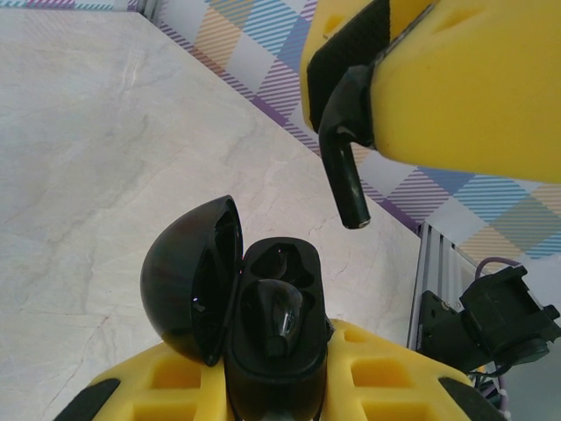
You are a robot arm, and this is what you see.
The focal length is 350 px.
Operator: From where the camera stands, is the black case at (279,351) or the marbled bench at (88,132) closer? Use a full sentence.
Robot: Between the black case at (279,351) and the marbled bench at (88,132), the one more in the foreground is the black case.
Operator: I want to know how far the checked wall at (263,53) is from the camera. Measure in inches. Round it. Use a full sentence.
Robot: Measured from the camera, the checked wall at (263,53) is 27 inches away.
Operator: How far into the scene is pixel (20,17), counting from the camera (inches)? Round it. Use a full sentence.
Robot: The distance from the camera to pixel (20,17) is 19 inches.
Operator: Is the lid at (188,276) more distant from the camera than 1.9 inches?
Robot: yes
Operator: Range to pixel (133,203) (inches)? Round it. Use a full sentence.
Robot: From the lens, pixel (133,203) is about 14 inches away.
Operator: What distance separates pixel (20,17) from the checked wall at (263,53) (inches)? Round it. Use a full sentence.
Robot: distance from pixel (20,17) to the checked wall at (263,53) is roughly 16 inches
